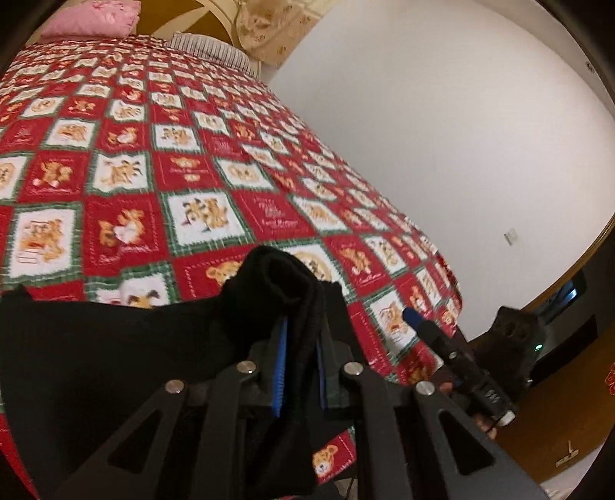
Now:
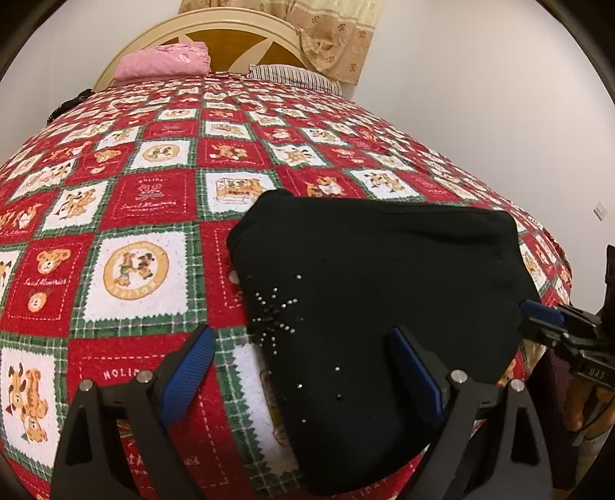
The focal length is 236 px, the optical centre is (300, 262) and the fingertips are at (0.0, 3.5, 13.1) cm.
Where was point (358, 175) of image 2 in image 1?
[175, 204]
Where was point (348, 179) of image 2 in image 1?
[157, 212]
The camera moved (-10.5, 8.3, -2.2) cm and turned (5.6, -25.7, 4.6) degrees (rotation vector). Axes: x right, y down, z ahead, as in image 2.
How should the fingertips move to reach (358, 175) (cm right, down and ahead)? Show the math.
In image 1: (175, 204)
Lens distortion: too large to triangulate
Estimated depth: about 29.1 cm
Right of the camera: about 7.7 cm
Down from the camera: about -11.5 cm
From the fingertips = (right, down, depth) - fingertips = (7.7, -11.5, 29.1) - (0.0, 3.5, 13.1) = (7.7, -15.0, 16.0) cm
Would the fingertips close on that exact spot? no
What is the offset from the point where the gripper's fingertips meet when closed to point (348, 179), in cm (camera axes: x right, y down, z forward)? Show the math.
In image 1: (157, 212)
Lens distortion: too large to triangulate
Estimated depth: about 27.9 cm
Right of the camera: about 6.1 cm
Down from the camera: about -10.4 cm
From the fingertips = (right, down, depth) - fingertips = (6.1, -10.4, 27.9) - (0.0, 3.5, 13.1) = (6.1, -13.9, 14.8) cm
Would the fingertips close on that exact spot? no
